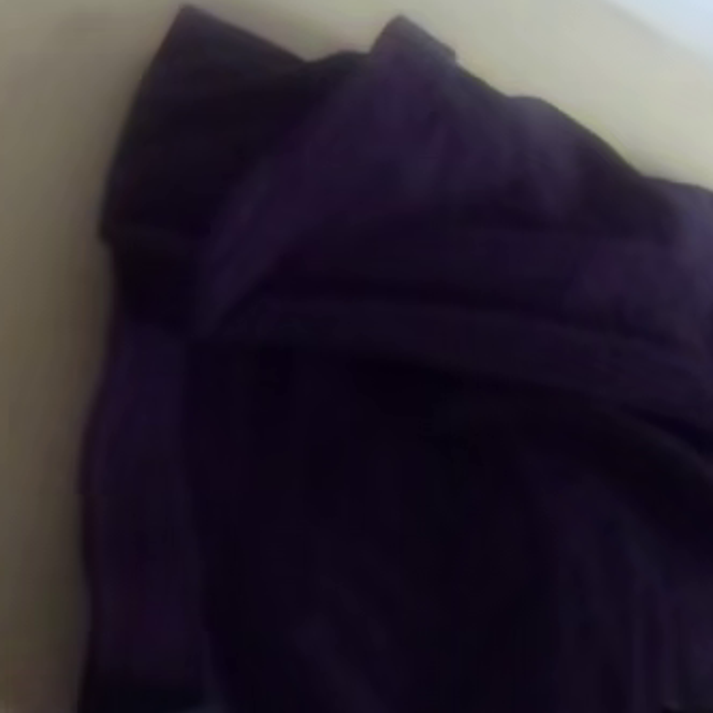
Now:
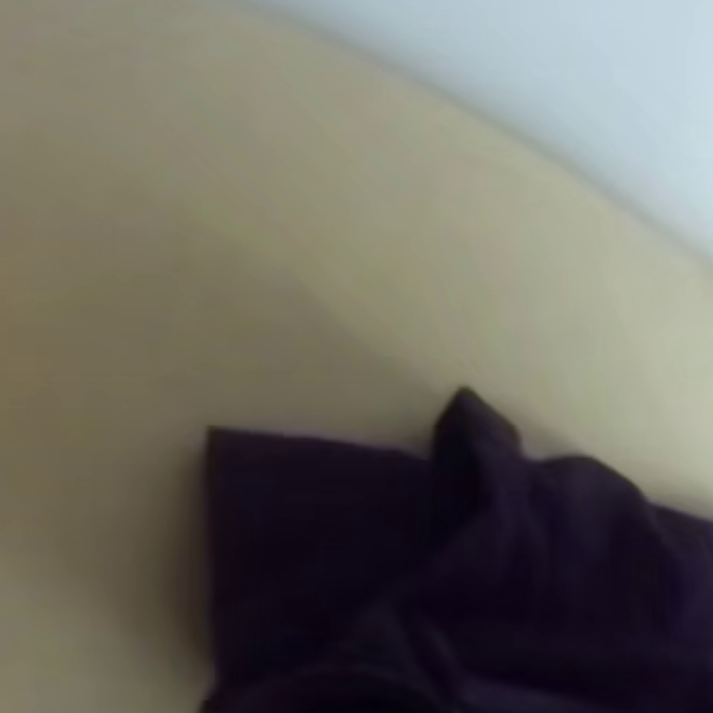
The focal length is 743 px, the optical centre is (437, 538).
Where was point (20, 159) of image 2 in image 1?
out of view
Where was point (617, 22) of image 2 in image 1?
out of view
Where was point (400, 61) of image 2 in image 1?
out of view
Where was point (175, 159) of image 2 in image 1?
out of view
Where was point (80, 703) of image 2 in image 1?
out of view
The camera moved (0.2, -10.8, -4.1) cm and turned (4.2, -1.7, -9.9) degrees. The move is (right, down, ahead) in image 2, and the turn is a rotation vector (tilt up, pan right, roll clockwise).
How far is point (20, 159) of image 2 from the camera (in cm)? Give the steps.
Same point in image 1: out of view, so can't triangulate
Depth by eye ≈ 20.3 cm
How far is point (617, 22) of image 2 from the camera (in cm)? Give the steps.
Same point in image 1: out of view, so can't triangulate
Depth by eye ≈ 36.7 cm
